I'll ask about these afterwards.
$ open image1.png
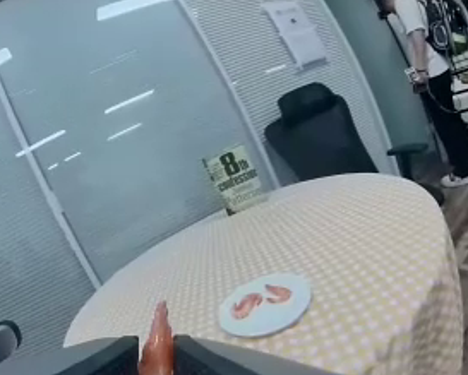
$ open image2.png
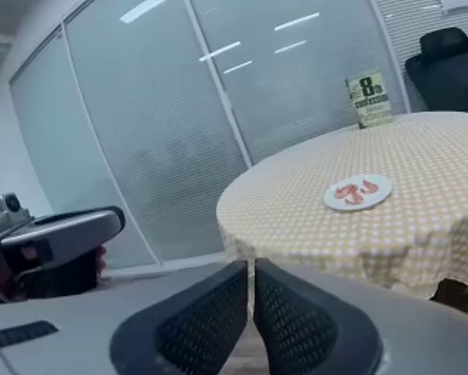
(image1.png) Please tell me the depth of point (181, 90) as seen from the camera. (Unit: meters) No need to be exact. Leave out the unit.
1.28

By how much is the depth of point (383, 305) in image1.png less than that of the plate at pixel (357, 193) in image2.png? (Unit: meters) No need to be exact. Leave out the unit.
0.12

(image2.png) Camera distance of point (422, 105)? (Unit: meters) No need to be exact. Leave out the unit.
0.98

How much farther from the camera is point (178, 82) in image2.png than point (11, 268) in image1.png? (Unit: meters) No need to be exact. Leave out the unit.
0.42

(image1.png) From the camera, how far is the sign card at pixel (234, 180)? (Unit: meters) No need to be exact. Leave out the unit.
1.01

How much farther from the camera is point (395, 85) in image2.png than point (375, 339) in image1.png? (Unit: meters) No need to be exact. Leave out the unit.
0.75

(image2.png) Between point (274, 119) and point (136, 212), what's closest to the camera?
point (274, 119)

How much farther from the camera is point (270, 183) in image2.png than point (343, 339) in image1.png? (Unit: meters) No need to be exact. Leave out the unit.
0.46

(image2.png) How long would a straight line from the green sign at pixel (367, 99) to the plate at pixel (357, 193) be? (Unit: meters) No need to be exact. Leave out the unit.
0.66

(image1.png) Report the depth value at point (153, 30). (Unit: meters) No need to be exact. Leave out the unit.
1.24

